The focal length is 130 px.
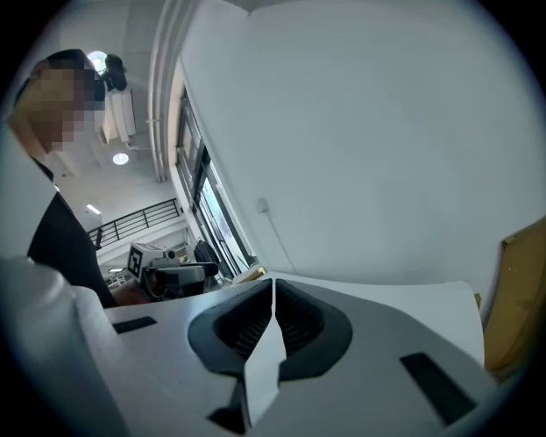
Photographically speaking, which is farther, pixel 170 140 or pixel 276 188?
pixel 170 140

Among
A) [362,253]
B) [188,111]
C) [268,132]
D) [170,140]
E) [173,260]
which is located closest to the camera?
[173,260]

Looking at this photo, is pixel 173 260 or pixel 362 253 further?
pixel 362 253

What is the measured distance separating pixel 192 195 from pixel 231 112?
2.952 m

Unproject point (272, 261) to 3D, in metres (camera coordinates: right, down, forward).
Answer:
(-0.008, 0.345, 1.020)

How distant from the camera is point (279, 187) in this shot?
707 mm

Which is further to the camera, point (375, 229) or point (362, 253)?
point (362, 253)

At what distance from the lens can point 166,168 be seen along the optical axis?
399.2cm

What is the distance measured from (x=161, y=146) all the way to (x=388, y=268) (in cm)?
535.6

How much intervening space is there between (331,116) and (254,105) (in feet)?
1.490

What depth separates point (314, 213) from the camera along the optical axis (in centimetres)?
61.1

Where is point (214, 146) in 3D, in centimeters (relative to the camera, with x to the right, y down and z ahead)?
(-53.5, -64.7, 105.9)

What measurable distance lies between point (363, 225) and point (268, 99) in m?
0.734

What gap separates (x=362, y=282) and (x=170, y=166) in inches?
222.16

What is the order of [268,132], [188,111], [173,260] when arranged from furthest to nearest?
1. [188,111]
2. [268,132]
3. [173,260]

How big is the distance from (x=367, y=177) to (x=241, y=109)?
805 millimetres

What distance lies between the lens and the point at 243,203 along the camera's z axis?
3.328ft

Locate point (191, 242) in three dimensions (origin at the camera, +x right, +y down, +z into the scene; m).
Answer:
(-3.085, 0.912, 4.524)

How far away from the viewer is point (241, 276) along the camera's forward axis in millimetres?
1089

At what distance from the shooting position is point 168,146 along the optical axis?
3.054m

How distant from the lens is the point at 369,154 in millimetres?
362

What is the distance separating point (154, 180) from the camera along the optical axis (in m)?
4.271

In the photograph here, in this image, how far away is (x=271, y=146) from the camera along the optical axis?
0.641m
